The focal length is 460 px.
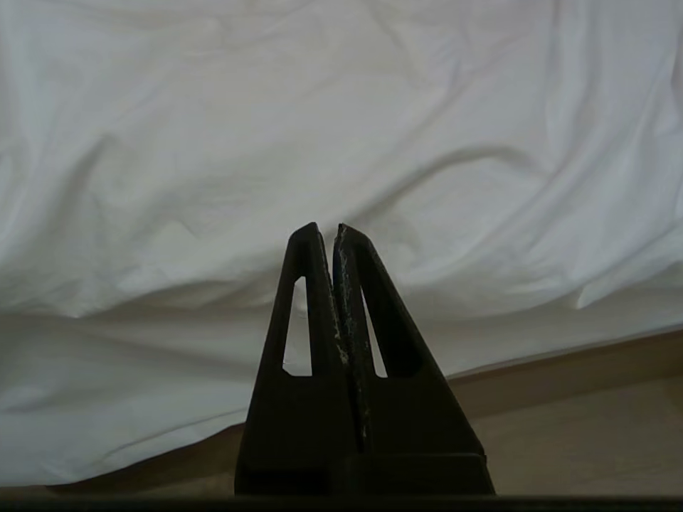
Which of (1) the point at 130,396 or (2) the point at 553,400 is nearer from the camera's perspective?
(1) the point at 130,396

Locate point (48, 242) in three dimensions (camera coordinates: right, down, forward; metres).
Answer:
(-0.180, -0.009, 0.266)

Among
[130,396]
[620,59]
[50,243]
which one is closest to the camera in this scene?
[50,243]

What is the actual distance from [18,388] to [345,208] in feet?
1.230

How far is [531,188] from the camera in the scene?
0.311 m

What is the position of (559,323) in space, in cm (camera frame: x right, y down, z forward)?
(22.4, 7.0, 49.9)

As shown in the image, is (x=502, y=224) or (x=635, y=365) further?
(x=635, y=365)

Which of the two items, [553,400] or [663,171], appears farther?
[553,400]

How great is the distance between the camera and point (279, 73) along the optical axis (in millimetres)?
325

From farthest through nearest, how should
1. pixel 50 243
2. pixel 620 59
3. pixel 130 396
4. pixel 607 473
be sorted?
pixel 607 473 → pixel 130 396 → pixel 620 59 → pixel 50 243

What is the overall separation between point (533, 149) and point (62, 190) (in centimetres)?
30.2

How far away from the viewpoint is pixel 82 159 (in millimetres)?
269

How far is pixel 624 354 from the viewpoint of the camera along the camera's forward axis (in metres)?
0.768

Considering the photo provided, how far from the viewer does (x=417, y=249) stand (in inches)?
12.09

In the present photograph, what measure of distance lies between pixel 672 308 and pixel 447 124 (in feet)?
1.311

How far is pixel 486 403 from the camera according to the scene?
2.550ft

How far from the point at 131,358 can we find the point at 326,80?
30.4 centimetres

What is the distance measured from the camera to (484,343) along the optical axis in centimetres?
48.7

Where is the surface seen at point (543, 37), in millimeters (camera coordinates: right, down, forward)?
(150, -164, 359)

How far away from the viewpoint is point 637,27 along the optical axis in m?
0.369

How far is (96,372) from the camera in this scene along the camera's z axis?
1.388 feet

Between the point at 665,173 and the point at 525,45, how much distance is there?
0.129m

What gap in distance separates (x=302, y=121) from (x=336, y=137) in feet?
0.083
